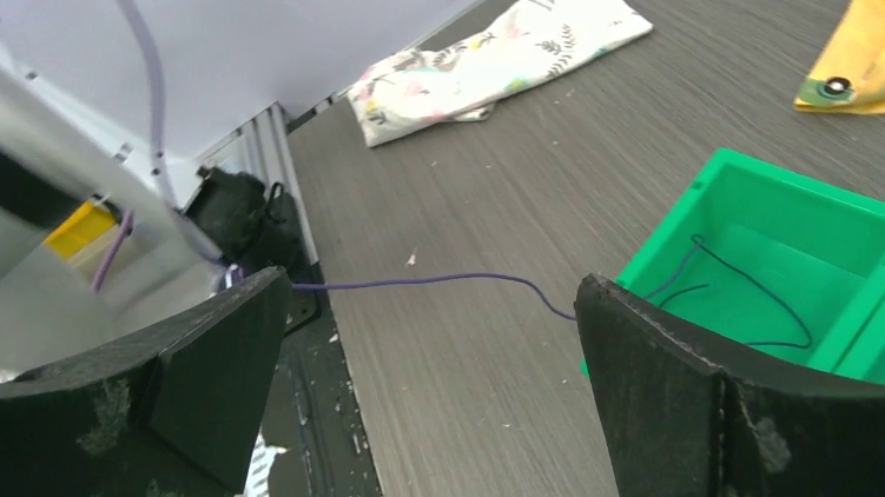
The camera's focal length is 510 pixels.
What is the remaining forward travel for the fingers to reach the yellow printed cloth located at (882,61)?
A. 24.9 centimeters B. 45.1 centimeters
A
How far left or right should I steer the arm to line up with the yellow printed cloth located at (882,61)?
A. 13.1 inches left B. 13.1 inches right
B
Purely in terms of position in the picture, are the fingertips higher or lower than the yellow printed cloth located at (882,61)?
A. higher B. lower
B
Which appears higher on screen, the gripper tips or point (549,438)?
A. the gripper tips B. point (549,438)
A
